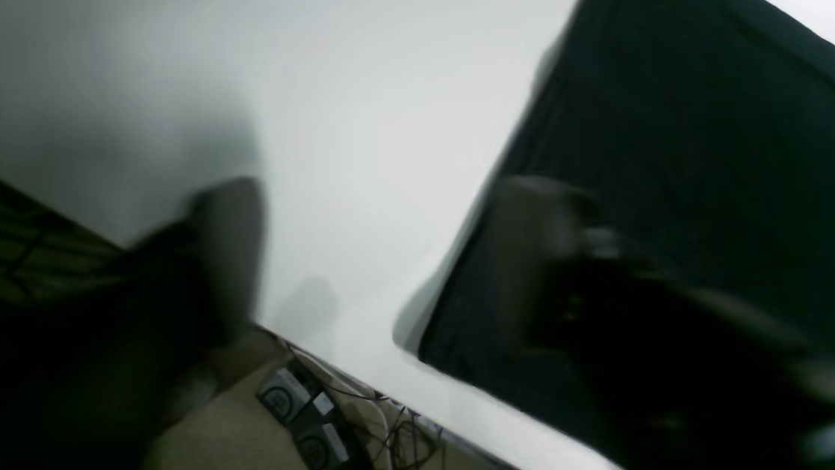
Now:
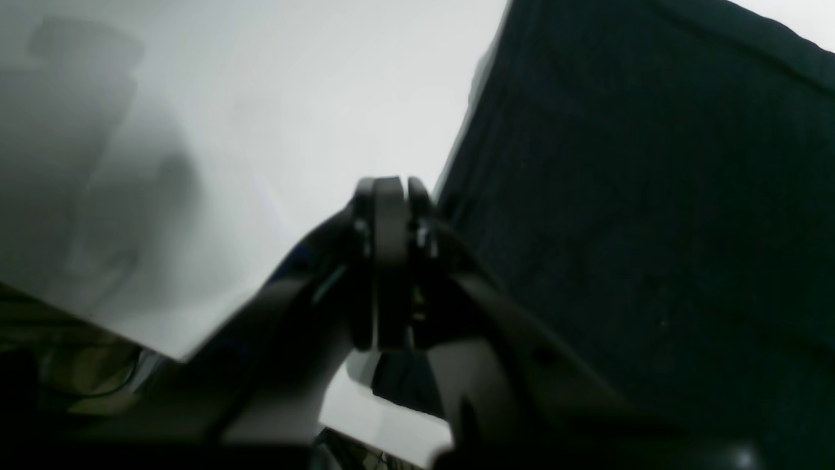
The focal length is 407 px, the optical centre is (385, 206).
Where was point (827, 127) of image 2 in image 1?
out of view
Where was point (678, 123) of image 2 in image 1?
[741, 130]
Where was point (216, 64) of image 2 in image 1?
[285, 30]
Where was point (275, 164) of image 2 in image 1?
[336, 132]
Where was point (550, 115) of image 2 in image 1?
[611, 110]
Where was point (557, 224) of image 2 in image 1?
[610, 217]
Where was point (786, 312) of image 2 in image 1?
[832, 326]
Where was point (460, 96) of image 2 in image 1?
[523, 83]
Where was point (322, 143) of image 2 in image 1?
[383, 116]
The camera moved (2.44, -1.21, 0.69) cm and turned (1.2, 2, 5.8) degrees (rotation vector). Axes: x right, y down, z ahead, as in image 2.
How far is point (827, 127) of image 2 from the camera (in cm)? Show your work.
In image 1: out of view, so can't triangulate
Estimated depth ≈ 25.0 cm
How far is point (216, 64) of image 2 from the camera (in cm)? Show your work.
In image 1: (285, 30)
Lens distortion: small
Corrected for the turn = (285, 30) rotated by (-1.2, -2, -5.8) degrees = (254, 50)
Disparity in x = 254 - 216 = 38 px
Pixels from centre = 254 - 385 = -131 px
Depth = (focal length · move right - pixels from centre · move ahead) / disparity = (407 · 2.44 - (-131) · 0.69) / 38 = (993.08 - (-90.39)) / 38 = 1083.47 / 38 = 28.5 cm
